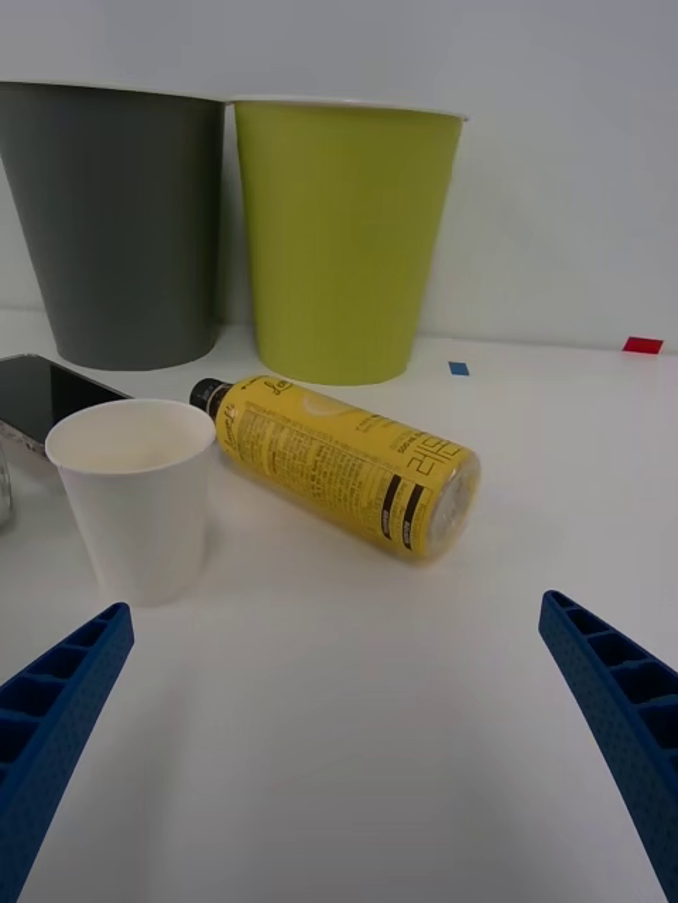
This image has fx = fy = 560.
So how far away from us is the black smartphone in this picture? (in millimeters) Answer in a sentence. The black smartphone lies at roughly 384 mm from the camera.
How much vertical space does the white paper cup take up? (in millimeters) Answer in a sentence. The white paper cup stands 85 mm high.
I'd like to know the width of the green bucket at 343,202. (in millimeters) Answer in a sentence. The width of the green bucket at 343,202 is 164 mm.
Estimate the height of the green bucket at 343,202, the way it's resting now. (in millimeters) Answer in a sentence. The green bucket at 343,202 rises 222 mm from the table.
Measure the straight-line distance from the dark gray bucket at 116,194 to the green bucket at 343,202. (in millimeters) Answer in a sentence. Between the dark gray bucket at 116,194 and the green bucket at 343,202, the distance is 181 mm.
